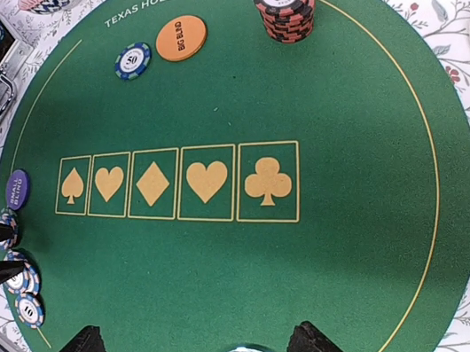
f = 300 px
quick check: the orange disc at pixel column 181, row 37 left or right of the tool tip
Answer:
I'm going with left.
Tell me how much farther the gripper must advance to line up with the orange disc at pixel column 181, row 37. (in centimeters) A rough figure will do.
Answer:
22 cm forward.
